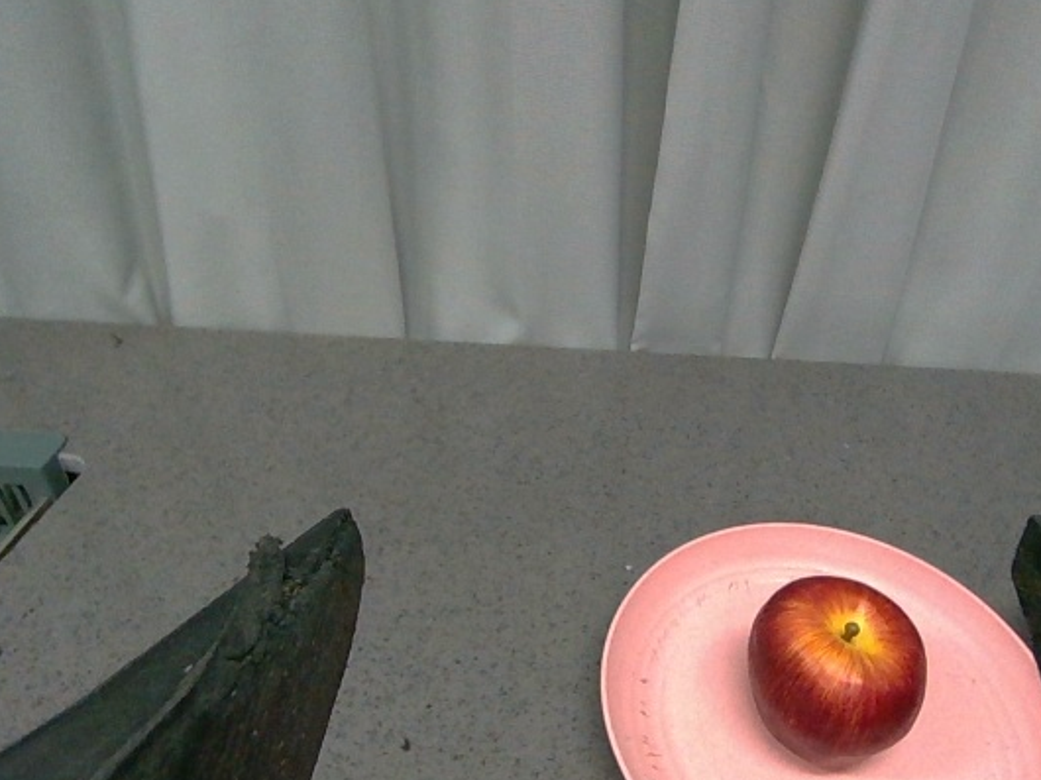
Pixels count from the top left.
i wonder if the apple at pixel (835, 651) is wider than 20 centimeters no
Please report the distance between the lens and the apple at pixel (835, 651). 34.0 centimeters
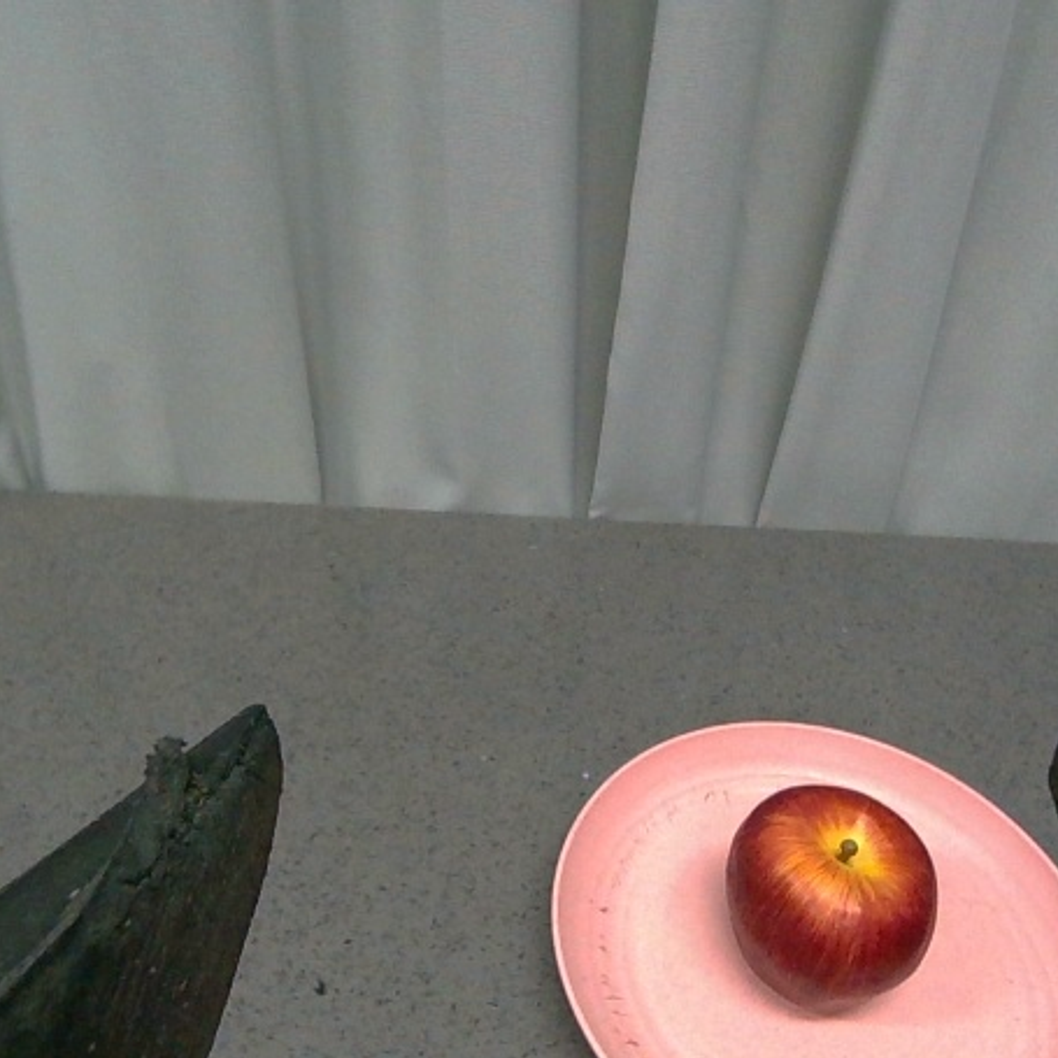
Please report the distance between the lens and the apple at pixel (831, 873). 34.0 centimeters
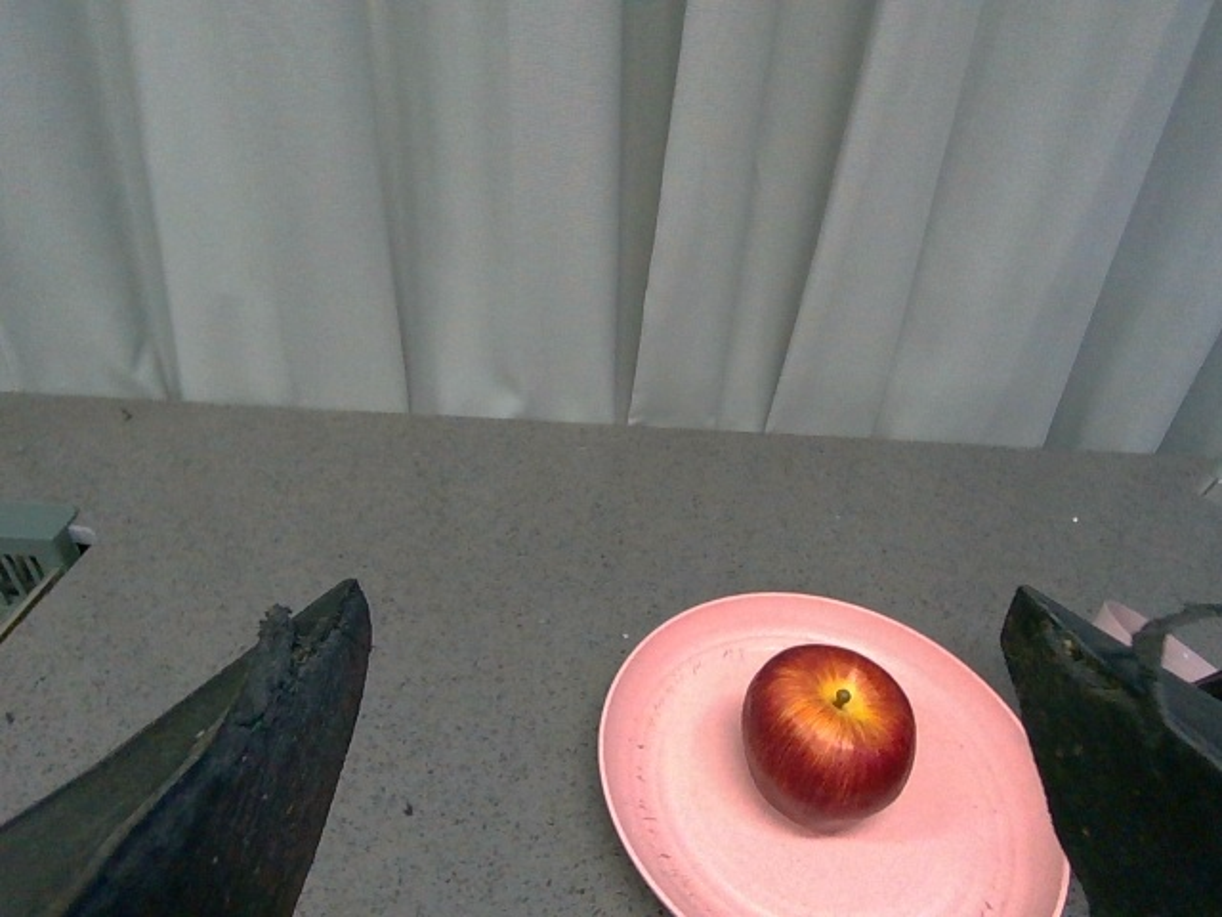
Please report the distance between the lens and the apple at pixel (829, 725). 33.8 centimeters
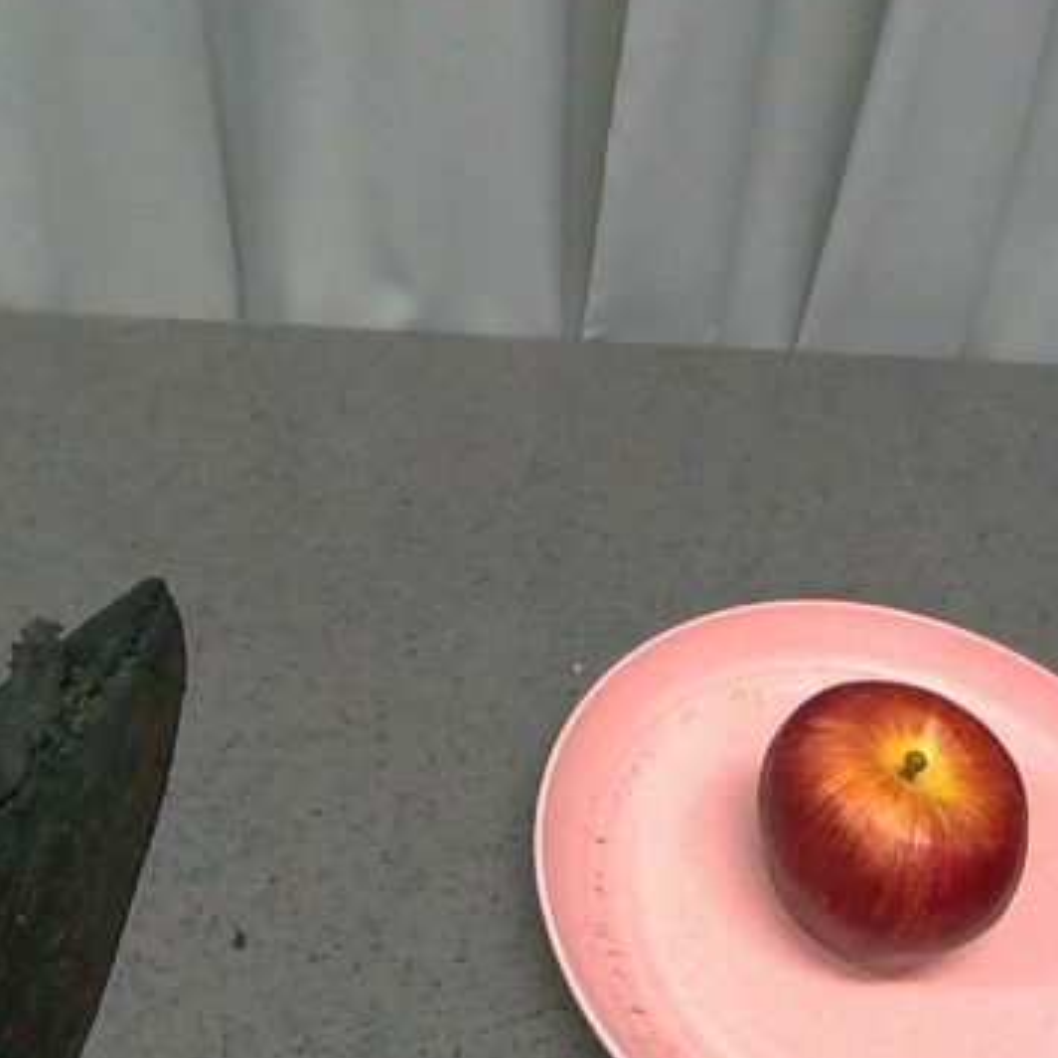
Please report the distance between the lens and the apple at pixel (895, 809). 33.8 centimeters
